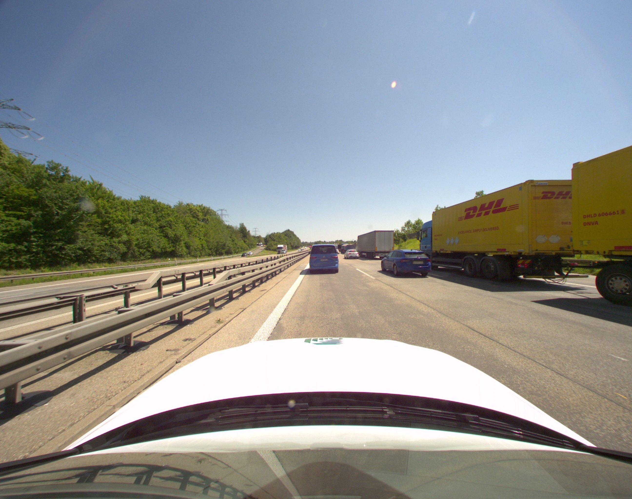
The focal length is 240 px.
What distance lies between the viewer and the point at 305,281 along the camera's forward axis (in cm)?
1137

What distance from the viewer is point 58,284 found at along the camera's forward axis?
17.2 m

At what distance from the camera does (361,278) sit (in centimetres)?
1226

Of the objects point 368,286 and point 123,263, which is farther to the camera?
point 123,263

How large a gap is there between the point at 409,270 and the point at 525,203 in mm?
5205

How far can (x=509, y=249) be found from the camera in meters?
9.57

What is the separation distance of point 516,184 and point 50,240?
3757 centimetres

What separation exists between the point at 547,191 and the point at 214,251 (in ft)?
264

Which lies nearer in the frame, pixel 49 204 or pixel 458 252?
pixel 458 252

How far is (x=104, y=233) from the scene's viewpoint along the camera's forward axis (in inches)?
1248

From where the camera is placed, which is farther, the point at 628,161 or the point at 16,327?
the point at 628,161

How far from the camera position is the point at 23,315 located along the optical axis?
439 centimetres

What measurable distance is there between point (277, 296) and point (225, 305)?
1747 mm

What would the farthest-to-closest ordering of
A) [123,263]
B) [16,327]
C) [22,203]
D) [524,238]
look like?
[123,263] > [22,203] > [524,238] > [16,327]

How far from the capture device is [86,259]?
94.1 ft

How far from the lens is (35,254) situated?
23.1 m

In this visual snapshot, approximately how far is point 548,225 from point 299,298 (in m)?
9.40

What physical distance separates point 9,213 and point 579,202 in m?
39.8

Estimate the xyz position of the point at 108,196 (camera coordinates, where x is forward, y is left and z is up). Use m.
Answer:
(33.92, 30.47, 7.39)

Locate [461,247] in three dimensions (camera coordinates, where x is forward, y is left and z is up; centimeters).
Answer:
(1288, -768, 5)

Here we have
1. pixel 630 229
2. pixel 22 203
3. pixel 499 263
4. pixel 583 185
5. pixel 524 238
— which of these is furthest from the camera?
pixel 22 203

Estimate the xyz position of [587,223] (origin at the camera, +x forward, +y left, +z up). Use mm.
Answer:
(6802, -7691, 697)

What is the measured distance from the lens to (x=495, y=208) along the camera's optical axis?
34.0ft
